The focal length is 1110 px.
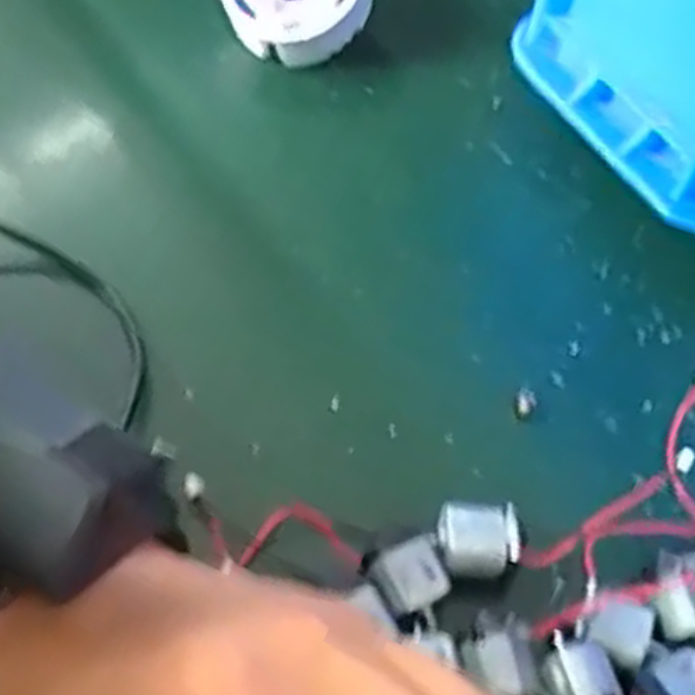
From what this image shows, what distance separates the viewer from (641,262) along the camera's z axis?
378 mm

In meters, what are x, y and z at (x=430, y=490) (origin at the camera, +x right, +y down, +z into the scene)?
(0.025, 0.043, 0.337)

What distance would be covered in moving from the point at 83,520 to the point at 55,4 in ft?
1.011

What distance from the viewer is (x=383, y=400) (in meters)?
0.350

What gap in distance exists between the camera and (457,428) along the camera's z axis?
13.72 inches

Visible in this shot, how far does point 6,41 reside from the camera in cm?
43.0

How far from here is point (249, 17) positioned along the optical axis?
1.375 feet

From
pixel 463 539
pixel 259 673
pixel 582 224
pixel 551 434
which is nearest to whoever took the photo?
pixel 259 673

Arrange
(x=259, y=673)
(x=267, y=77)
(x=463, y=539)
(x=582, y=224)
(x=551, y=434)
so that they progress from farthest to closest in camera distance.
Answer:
(x=267, y=77), (x=582, y=224), (x=551, y=434), (x=463, y=539), (x=259, y=673)

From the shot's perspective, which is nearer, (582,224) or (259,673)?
(259,673)

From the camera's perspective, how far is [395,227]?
38.5 centimetres

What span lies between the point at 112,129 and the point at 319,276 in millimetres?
103

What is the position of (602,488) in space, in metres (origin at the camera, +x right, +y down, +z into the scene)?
(0.075, 0.042, 0.333)

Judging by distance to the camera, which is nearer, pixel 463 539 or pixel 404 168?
pixel 463 539

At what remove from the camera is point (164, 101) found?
42.1cm

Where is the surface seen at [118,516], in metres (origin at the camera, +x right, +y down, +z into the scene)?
(-0.042, 0.031, 0.199)

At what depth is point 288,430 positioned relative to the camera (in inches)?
13.63

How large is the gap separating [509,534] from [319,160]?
0.160 m

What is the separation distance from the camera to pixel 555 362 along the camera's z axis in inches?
14.36

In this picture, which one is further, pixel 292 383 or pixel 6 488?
pixel 292 383

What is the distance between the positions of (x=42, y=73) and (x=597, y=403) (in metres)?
0.239

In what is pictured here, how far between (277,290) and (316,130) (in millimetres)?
74

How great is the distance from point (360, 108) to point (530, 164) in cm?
6.7
